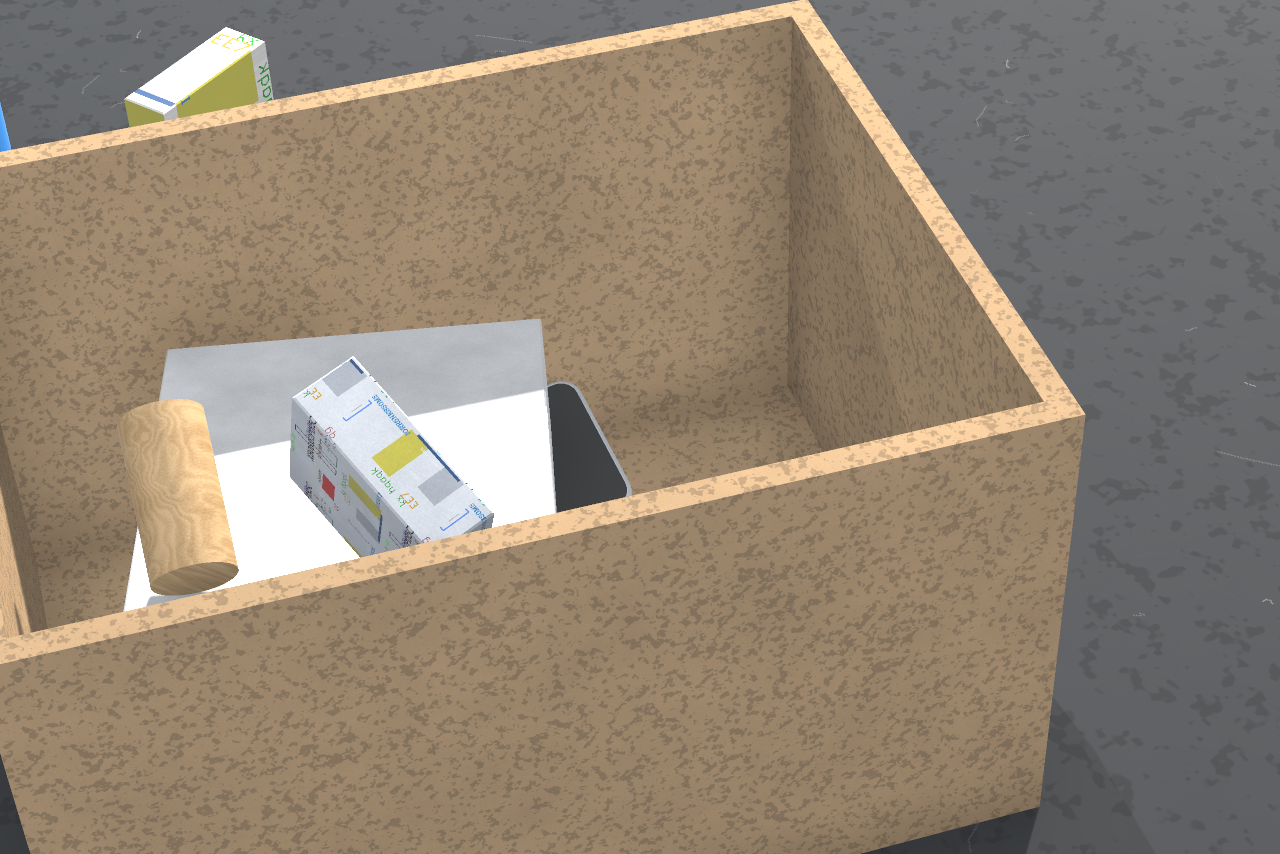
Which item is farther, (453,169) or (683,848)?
(453,169)

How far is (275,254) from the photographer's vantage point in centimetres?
111.4

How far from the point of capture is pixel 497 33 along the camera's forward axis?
151.7 centimetres

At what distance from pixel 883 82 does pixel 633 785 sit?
0.621m

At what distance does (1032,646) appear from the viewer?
98.4 cm

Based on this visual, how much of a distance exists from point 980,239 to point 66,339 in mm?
503

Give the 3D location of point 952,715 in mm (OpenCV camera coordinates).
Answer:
(125, 115, 997)

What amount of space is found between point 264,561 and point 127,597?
54 mm

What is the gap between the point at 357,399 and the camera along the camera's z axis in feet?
2.965

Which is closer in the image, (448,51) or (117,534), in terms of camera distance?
(117,534)

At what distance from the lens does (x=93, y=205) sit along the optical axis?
1.070 meters

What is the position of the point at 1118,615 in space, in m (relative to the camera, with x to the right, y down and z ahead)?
(0.218, 0.086, 1.136)

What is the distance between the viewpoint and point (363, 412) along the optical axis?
902 mm

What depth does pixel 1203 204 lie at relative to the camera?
53.79 inches

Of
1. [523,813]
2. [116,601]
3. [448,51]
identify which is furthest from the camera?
[448,51]

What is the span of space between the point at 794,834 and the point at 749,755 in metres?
0.059

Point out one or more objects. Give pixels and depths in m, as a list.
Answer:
- box [375, 467]: 0.893 m

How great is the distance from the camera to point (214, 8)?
1.548m
